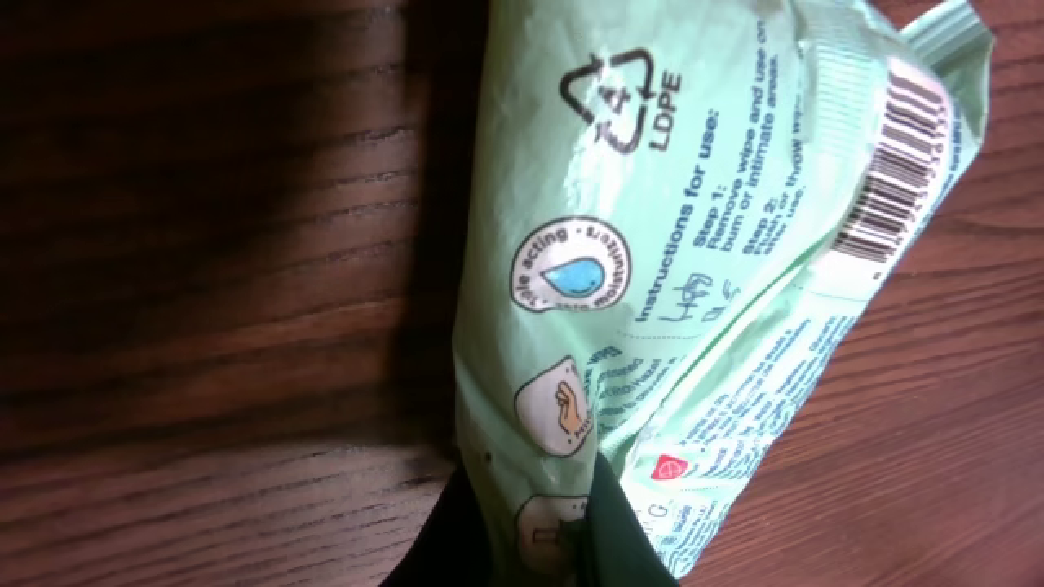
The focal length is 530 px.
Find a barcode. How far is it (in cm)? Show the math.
Location: (878, 229)
Edges: (868, 259), (926, 84)
Apparent size = sqrt((926 - 868)^2 + (259 - 84)^2) = 184 px
True size: about 2.5 cm
Depth = focal length * true size / apparent size = 530 * 2.5 / 184 = 7.2 cm
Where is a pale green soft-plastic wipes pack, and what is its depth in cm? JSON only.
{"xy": [726, 149], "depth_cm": 6.3}
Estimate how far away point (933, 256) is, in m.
0.135
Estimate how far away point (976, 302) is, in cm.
15.4
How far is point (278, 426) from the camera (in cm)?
8.5
